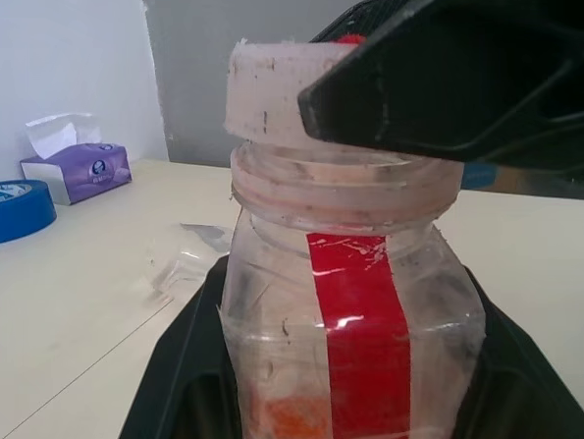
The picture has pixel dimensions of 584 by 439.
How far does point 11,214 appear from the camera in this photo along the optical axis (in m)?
0.456

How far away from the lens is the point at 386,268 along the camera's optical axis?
0.060 meters

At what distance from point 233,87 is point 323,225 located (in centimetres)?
2.6

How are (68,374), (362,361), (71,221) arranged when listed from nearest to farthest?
(362,361), (68,374), (71,221)

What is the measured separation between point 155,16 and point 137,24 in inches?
1.55

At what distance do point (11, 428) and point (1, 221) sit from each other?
31.3 centimetres

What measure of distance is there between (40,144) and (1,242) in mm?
176

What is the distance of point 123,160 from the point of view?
0.626 m

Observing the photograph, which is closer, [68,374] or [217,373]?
[217,373]

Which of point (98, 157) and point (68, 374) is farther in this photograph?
point (98, 157)

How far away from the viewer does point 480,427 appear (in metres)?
0.060

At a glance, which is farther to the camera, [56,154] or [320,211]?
[56,154]

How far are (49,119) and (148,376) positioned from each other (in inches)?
25.22

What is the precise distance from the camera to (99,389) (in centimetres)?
24.4

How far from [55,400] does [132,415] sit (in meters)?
0.236

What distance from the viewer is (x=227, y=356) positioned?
61 millimetres

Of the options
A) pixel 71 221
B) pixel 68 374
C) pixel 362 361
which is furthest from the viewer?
pixel 71 221

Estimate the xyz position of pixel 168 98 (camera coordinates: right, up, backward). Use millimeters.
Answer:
(-253, 248, -795)

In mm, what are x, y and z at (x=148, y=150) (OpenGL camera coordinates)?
(-296, 143, -804)

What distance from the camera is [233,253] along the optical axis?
70 millimetres

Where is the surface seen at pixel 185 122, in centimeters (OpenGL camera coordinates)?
(-21.9, 20.1, -80.3)

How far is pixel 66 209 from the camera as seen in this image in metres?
0.543

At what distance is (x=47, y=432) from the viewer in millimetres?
217
